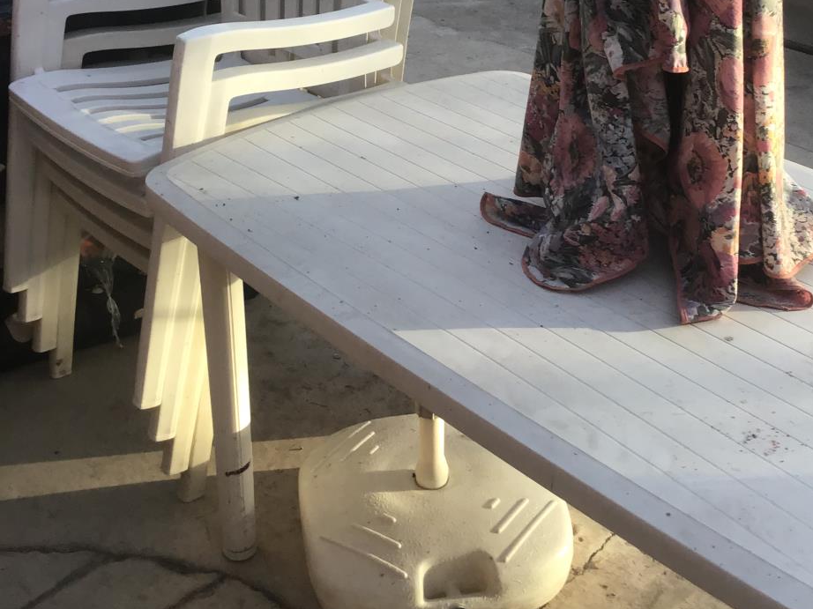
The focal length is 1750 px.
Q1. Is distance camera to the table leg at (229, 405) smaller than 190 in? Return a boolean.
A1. true

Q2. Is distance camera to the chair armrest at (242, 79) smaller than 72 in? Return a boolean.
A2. false

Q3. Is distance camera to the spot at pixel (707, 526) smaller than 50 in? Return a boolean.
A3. false

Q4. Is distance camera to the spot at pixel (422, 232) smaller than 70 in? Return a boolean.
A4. false

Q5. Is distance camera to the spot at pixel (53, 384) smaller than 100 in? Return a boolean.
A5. false

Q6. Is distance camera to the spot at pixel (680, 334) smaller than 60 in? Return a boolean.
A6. false

